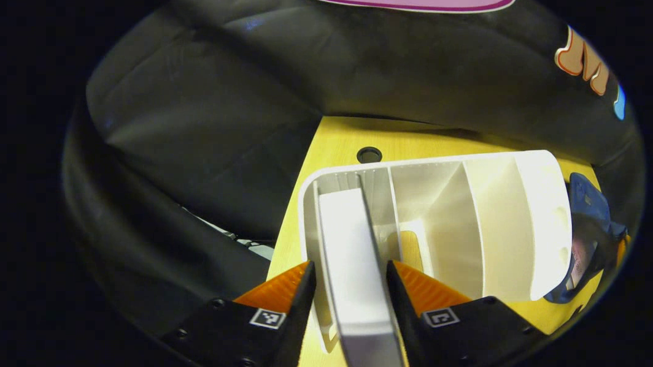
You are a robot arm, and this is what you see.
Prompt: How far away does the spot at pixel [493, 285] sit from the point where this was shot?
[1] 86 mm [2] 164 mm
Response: 2

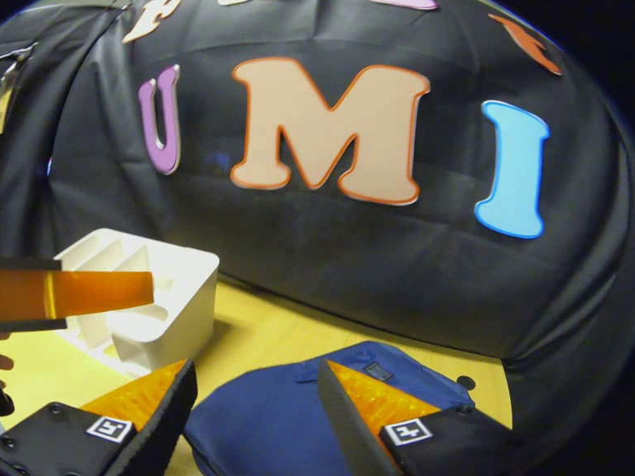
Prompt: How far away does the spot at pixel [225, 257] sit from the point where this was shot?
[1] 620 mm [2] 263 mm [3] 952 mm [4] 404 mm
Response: 1

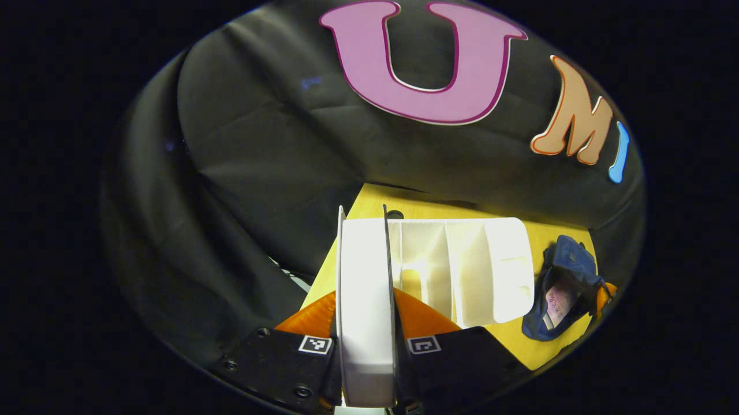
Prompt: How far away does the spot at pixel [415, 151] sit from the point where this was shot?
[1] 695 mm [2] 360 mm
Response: 2

